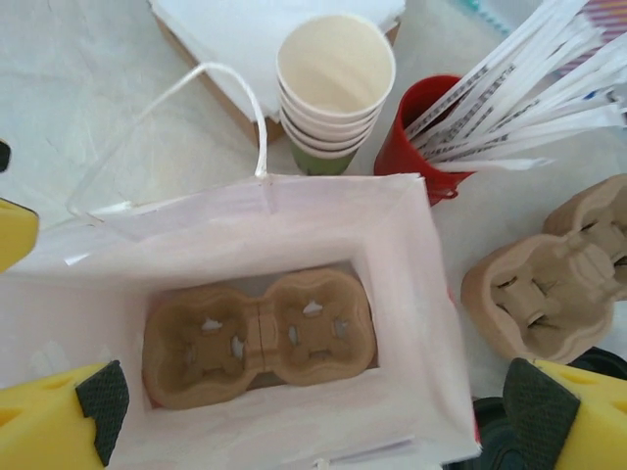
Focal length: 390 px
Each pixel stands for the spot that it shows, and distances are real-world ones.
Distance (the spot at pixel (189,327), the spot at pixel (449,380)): 0.29 m
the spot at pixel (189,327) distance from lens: 0.39 m
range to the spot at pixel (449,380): 0.17 m
